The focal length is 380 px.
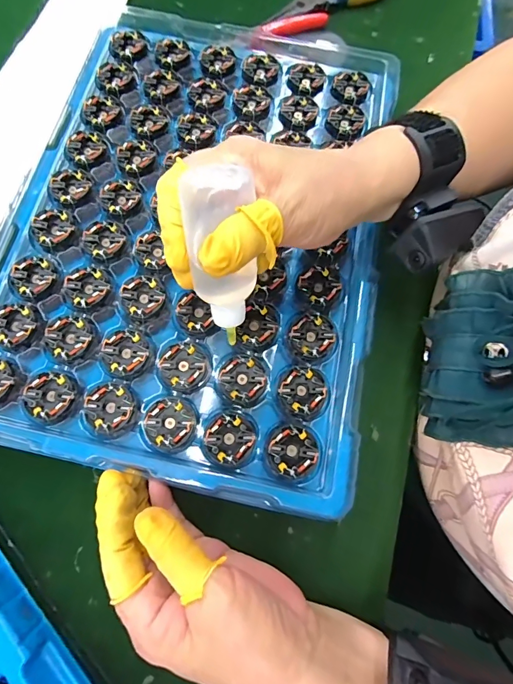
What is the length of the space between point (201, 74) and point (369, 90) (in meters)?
0.148

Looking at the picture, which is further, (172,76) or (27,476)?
(172,76)

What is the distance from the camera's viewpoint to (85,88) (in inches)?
12.11

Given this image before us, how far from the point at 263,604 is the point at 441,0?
0.575 meters

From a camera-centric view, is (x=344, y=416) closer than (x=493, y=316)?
No

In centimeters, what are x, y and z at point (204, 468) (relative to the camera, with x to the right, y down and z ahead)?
(-3.3, 7.8, 23.8)

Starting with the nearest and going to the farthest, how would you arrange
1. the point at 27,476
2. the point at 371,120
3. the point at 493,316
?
the point at 493,316, the point at 27,476, the point at 371,120

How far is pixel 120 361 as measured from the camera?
0.248 meters

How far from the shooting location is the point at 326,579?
0.251m

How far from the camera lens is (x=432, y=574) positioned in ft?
1.299

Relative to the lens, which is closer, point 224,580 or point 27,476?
point 224,580

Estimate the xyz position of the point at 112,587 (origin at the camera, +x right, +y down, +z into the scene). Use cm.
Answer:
(-7.4, 12.5, 19.6)

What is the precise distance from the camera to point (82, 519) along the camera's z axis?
24.6 cm

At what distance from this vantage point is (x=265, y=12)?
15.10 inches

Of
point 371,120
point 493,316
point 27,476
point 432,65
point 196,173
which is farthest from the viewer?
point 432,65

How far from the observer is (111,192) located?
0.906ft

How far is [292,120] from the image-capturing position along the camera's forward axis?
0.309m

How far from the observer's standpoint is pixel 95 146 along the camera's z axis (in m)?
0.287

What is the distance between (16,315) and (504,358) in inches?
11.76

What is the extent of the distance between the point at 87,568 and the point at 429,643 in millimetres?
194

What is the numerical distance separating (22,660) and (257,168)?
27.3 cm

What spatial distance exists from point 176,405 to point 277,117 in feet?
0.812

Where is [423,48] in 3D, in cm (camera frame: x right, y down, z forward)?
(16.7, -29.7, 38.3)
